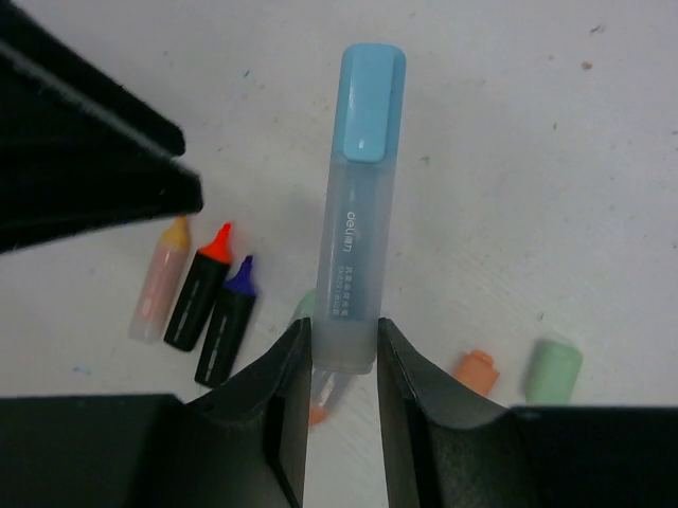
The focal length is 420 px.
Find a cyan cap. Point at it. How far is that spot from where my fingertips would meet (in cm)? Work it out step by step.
Where the fingertips would meet: at (343, 310), depth ~ 14.9 cm
Cyan cap: at (373, 68), depth ~ 14.1 cm
Forward = object depth - fingertip depth = 14.1 - 14.9 = -0.8 cm
Right of the fingertips ~ 1.0 cm
Down from the fingertips ~ -8.3 cm
Total distance = sqrt(forward**2 + right**2 + down**2) = sqrt((-0.8)**2 + 1.0**2 + (-8.3)**2) = 8.4 cm
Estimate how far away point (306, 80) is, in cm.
31.8
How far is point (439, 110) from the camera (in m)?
0.297
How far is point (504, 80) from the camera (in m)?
0.290
